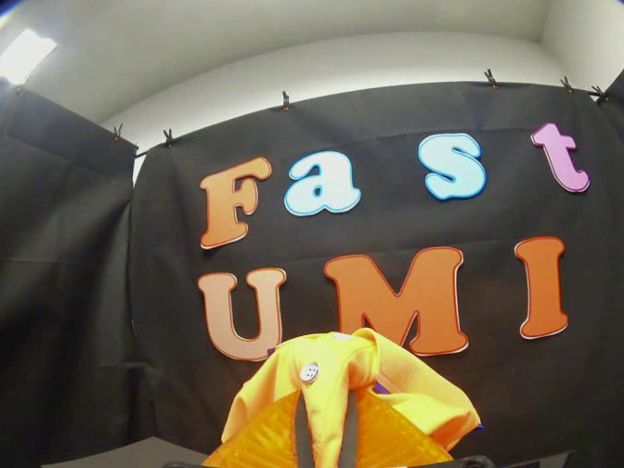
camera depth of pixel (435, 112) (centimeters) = 97
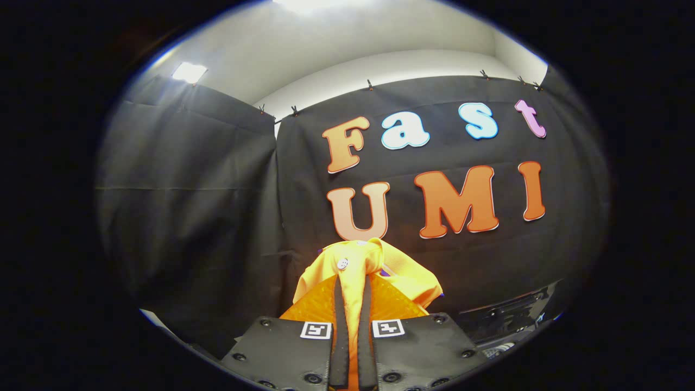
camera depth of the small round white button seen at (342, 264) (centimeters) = 13
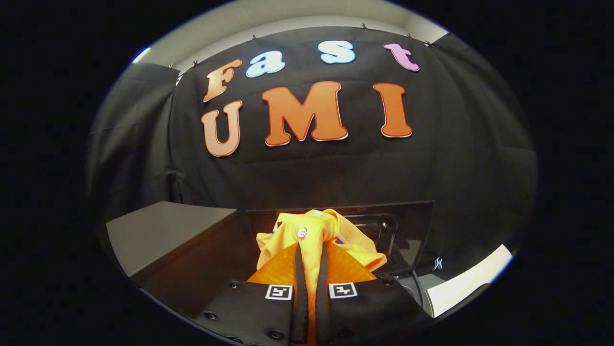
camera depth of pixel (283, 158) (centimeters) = 72
